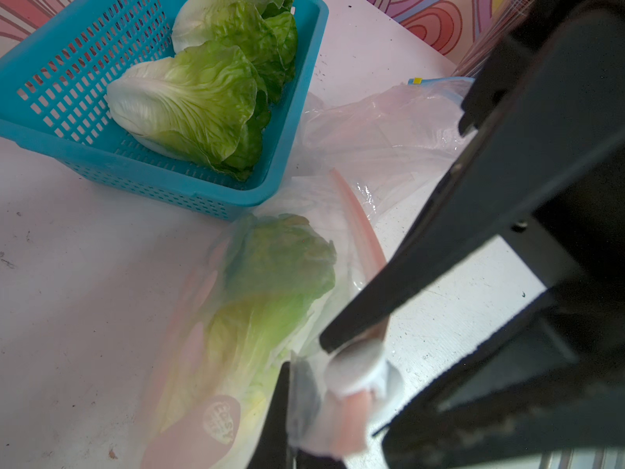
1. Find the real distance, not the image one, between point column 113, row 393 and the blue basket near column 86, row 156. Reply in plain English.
approx 18.8 centimetres
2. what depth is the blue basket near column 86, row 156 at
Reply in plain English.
Its depth is about 19.3 centimetres.
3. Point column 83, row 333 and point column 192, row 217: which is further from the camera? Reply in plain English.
Point column 192, row 217 is further away.
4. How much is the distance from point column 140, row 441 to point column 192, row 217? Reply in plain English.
The distance is about 20.1 centimetres.
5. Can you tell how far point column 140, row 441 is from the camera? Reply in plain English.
Roughly 20.8 centimetres.
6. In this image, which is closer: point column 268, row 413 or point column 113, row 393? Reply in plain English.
point column 268, row 413
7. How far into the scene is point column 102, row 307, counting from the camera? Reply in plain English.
It's 24.0 centimetres away.
